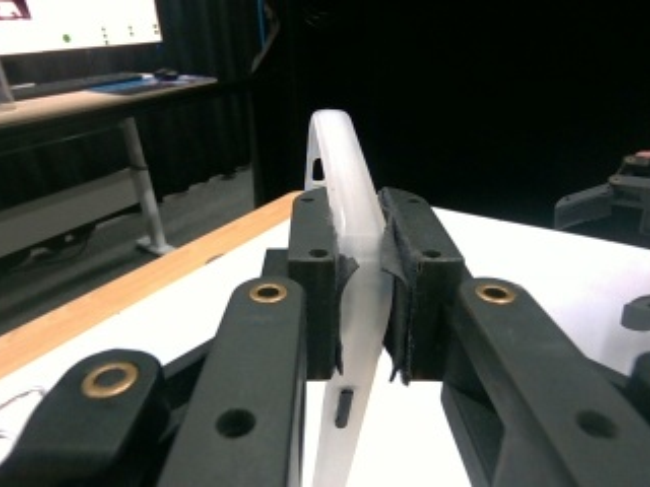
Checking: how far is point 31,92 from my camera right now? Somewhere near 1.30 m.
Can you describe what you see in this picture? A black two-fingered gripper is holding a thin, translucent whitish object with cutouts above a white work surface, with a desk and a lit screen in the background.
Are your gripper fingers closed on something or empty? They are closed on a thin, translucent whitish object.
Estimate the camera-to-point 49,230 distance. Looks like 1.63 m.
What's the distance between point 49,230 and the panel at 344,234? Just about 1.85 m.
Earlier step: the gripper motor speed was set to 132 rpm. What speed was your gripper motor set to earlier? It was set to 132 rpm.
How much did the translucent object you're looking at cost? I can't tell its price from a photo.
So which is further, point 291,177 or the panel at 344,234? The farther one is point 291,177.
